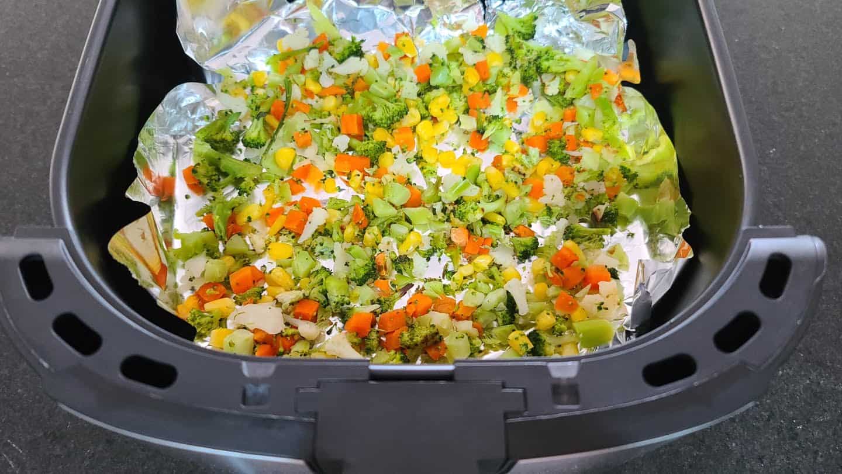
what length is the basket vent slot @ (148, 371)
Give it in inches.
0.6 inches
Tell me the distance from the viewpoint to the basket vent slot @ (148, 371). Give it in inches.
8.3 inches
